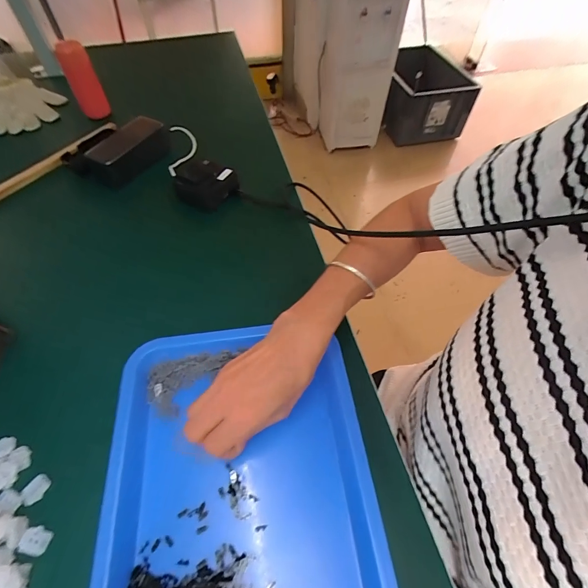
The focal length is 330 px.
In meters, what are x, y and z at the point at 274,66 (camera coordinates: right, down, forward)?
(-0.111, -1.243, 1.788)

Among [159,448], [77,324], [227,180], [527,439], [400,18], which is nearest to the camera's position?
[527,439]

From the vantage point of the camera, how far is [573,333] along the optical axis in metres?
0.20

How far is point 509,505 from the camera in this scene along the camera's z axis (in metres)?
0.21

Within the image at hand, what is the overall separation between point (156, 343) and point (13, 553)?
201 mm

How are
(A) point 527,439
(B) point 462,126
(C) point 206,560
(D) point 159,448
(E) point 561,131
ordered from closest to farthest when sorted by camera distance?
1. (A) point 527,439
2. (E) point 561,131
3. (C) point 206,560
4. (D) point 159,448
5. (B) point 462,126

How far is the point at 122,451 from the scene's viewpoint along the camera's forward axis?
299mm

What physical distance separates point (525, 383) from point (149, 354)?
1.066 feet

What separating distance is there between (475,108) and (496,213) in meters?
1.82

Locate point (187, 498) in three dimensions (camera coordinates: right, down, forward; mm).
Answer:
(-96, 184, 289)

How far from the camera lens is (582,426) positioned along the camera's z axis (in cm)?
18.5

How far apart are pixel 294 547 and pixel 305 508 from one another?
2.9cm

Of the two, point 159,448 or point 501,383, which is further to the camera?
point 159,448

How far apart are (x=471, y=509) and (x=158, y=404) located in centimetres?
28.3

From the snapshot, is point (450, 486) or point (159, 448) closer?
point (450, 486)

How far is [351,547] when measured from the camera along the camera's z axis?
10.91 inches

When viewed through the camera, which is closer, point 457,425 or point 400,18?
point 457,425

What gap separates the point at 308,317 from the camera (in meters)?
0.30

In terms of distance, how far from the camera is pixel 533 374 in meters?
0.21

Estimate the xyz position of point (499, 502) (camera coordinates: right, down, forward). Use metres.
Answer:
(0.132, 0.135, 0.213)

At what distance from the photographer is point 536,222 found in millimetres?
208

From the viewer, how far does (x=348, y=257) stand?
35.0cm

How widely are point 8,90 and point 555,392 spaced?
0.98 meters
